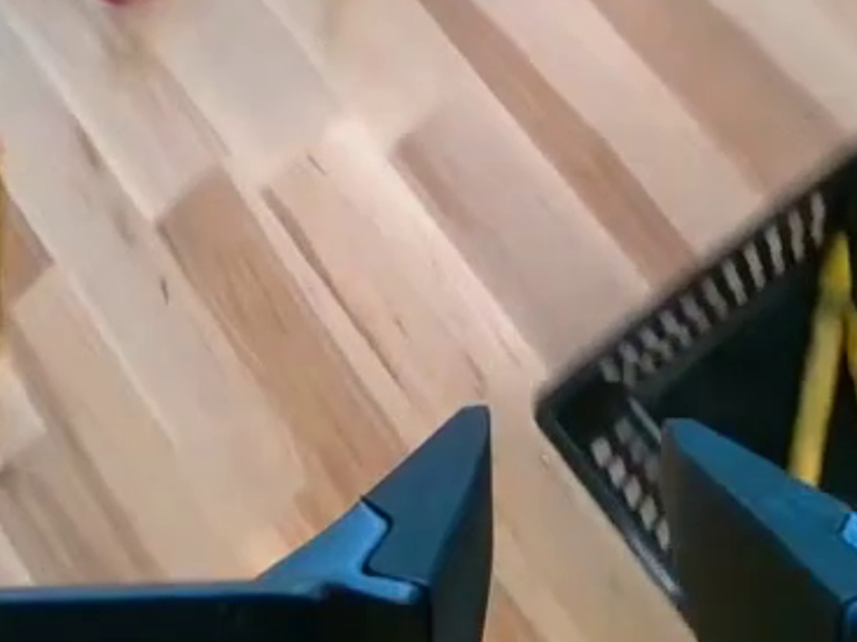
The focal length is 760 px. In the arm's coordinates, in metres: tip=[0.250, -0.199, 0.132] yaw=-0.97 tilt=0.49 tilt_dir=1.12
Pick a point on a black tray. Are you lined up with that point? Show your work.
Black tray: at (673, 372)
Going straight down, the gripper lands at: (671, 400)
Offset right in the picture ≈ 0.001 m
Offset up in the picture ≈ 0.009 m
Picture right, in the arm's axes = (cos(yaw), sin(yaw)) = (cos(-0.97), sin(-0.97)) = (0.565, -0.825)
Picture up, in the arm's axes = (-sin(yaw), cos(yaw)) = (0.825, 0.565)
Move = offset right × picture right + offset up × picture up = 0.001 × (0.565, -0.825) + 0.009 × (0.825, 0.565) = (0.008, 0.004) m
New position = tip + move = (0.250, -0.199) + (0.008, 0.004) = (0.258, -0.195) m
Length of the move = √(0.008² + 0.004²) = 0.009 m
Lined up (within 0.02 m)? 0.009 < 0.02, so yes
